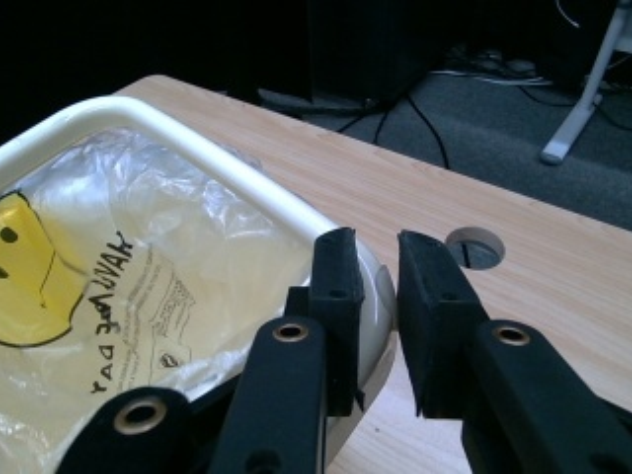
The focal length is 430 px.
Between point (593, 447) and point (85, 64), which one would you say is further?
point (85, 64)

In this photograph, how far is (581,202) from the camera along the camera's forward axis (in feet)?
4.094

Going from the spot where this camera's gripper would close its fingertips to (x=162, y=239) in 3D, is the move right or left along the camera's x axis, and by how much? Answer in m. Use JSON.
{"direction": "left", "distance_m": 0.092}

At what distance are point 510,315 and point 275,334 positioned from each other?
11.36 inches

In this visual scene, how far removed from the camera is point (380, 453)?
0.847 feet

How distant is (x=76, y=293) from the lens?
232 millimetres

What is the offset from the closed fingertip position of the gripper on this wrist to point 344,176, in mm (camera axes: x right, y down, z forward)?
(15, -69, 331)

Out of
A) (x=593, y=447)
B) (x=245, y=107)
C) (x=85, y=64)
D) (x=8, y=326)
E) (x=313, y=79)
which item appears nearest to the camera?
(x=593, y=447)

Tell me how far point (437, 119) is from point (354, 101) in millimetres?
330

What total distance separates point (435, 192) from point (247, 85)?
134.0 centimetres

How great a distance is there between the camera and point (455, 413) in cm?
7.7

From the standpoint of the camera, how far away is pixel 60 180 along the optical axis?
22.3cm

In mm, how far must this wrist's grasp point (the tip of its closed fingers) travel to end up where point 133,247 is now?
154

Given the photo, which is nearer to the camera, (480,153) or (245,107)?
(245,107)

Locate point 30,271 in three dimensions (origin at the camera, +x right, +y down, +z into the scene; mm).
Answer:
(-143, 17, 222)

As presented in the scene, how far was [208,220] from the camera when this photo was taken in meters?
0.210

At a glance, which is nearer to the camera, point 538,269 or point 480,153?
point 538,269

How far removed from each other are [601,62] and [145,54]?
4.845 feet

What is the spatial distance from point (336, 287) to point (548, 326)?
0.283 meters

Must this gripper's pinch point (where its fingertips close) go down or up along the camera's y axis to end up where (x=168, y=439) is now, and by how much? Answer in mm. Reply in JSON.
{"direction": "down", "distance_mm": 19}

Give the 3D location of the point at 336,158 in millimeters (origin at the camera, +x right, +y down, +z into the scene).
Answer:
(23, -84, 465)

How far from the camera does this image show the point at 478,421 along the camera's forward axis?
69 mm

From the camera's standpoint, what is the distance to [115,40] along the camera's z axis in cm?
118.8

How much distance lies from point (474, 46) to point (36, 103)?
5.800 feet

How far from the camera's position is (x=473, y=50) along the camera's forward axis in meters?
1.963

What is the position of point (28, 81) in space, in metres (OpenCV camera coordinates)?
(-0.682, -0.369, 1.053)

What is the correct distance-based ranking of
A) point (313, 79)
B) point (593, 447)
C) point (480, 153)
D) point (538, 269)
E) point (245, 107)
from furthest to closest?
point (313, 79) → point (480, 153) → point (245, 107) → point (538, 269) → point (593, 447)
